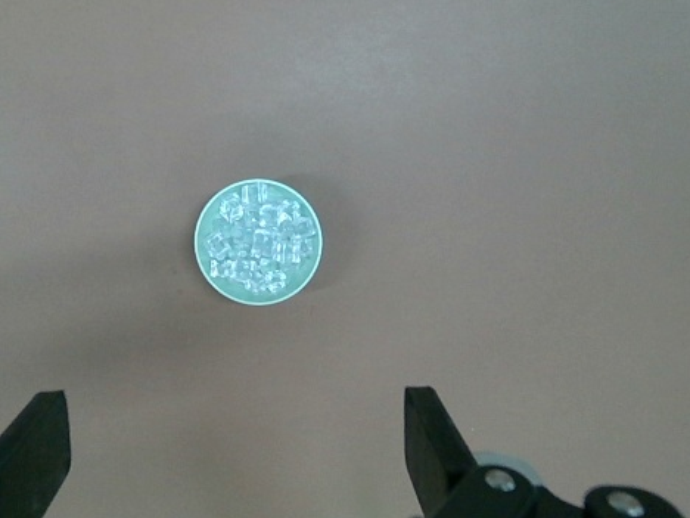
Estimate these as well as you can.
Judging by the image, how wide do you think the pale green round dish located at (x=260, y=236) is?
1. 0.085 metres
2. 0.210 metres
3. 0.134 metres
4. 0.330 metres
3
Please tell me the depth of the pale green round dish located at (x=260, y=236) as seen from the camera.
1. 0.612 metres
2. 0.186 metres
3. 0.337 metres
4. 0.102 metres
1
